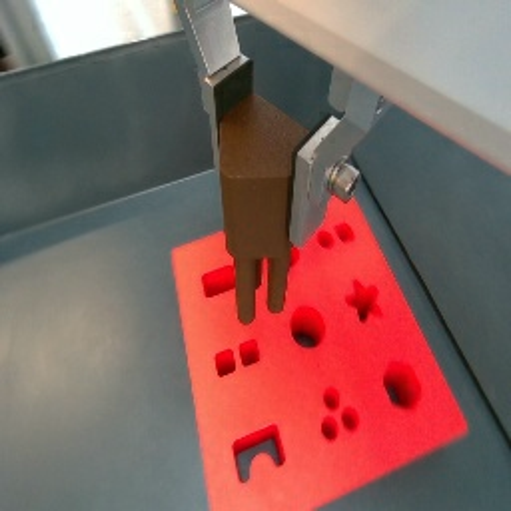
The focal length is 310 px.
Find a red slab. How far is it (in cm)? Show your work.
Location: (366, 396)
Opposite edges: (193, 390), (419, 329)
Size in the image = √((419 − 193)² + (390 − 329)²) = 234 px
Actual size ≈ 22.9 cm
Distance from the camera = focal length × actual size / size in the image = 310 × 22.9 / 234 = 30.3 cm
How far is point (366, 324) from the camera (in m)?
0.317
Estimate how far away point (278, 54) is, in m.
0.430
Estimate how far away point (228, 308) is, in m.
0.330
